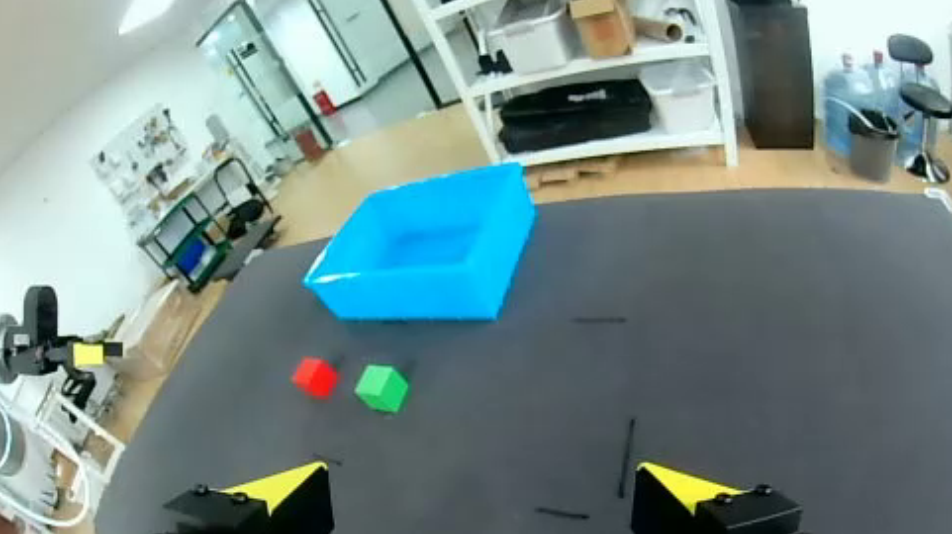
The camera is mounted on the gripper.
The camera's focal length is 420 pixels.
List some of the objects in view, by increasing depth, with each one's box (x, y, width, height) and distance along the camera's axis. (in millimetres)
- green cube: [354, 366, 54, 47], 350 mm
- red cube: [293, 358, 45, 40], 404 mm
- blue plastic bin: [303, 164, 231, 156], 503 mm
- black cabinet: [730, 2, 85, 146], 1099 mm
- white metal shelf: [469, 38, 242, 61], 1257 mm
- clear plastic storage box: [639, 61, 77, 72], 1384 mm
- white metal shelf: [501, 123, 225, 43], 1586 mm
- black bag: [499, 79, 152, 73], 1749 mm

